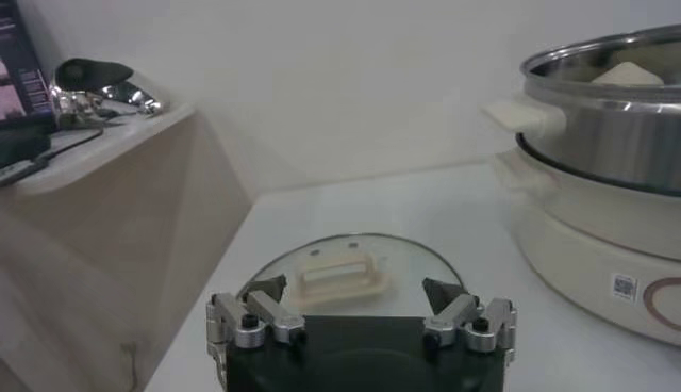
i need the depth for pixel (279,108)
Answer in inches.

26.0 in.

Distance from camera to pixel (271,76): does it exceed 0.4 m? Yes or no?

Yes.

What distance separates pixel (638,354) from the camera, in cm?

29.9 cm.

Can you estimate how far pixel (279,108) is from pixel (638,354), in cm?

60.3 cm.

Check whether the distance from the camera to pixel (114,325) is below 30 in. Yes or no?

No.

